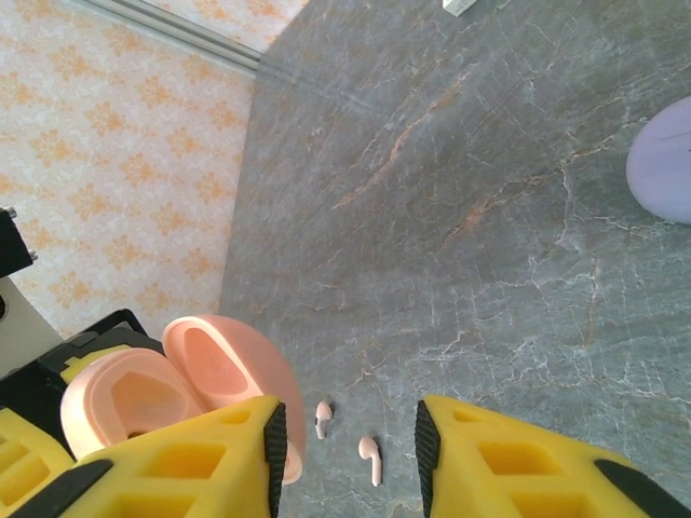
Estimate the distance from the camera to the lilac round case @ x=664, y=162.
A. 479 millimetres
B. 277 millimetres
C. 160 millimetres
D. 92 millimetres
C
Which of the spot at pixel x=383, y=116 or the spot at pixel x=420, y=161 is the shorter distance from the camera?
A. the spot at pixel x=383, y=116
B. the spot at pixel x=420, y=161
B
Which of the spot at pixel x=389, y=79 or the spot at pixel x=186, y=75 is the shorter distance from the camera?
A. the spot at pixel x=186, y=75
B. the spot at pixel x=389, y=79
B
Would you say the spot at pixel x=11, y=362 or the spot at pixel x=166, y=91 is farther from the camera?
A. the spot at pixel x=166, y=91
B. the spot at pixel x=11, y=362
A
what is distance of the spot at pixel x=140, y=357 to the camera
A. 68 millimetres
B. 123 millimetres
B
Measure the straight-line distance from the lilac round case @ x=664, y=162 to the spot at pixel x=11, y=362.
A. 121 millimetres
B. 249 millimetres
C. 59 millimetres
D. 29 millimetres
B
